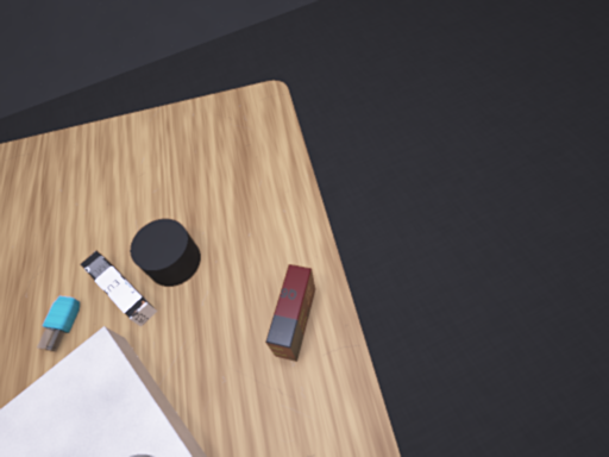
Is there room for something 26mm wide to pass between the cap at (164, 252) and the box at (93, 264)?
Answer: No.
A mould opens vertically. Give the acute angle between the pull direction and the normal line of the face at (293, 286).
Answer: 0 degrees.
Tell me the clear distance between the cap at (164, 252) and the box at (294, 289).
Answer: 80mm.
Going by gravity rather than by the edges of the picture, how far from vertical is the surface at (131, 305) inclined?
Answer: 89 degrees.
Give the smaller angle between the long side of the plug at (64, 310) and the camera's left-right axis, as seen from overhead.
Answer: 81 degrees.
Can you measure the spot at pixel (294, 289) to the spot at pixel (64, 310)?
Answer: 177mm.
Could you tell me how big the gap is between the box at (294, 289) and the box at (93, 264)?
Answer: 97mm.
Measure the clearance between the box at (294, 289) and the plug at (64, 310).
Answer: 158mm.
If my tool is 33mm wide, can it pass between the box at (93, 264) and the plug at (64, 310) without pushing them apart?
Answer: No.
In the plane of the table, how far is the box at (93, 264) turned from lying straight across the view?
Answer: 42 degrees.
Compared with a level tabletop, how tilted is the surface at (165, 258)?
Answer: 1 degree.
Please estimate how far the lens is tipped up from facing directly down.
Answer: 31 degrees.
